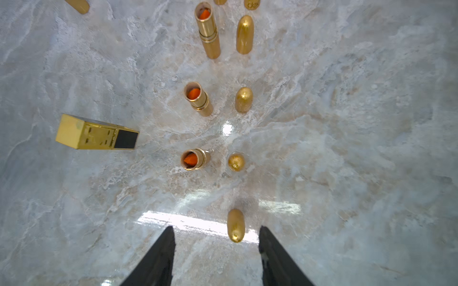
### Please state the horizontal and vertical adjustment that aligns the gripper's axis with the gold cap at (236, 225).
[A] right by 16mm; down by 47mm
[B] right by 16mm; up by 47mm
A

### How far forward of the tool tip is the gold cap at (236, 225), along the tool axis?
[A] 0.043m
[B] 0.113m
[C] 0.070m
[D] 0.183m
A

